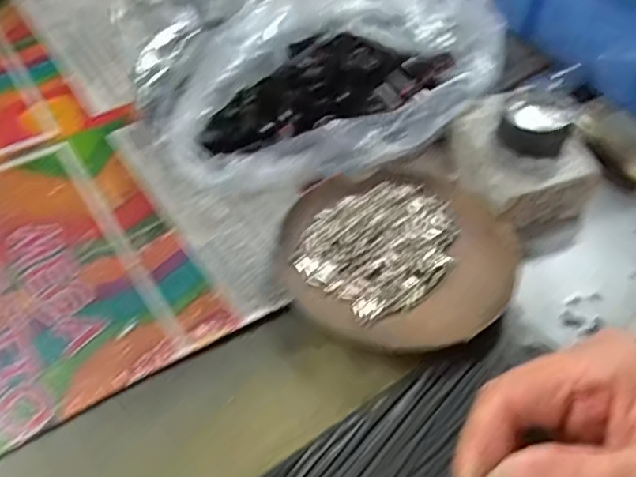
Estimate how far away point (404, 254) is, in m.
0.299
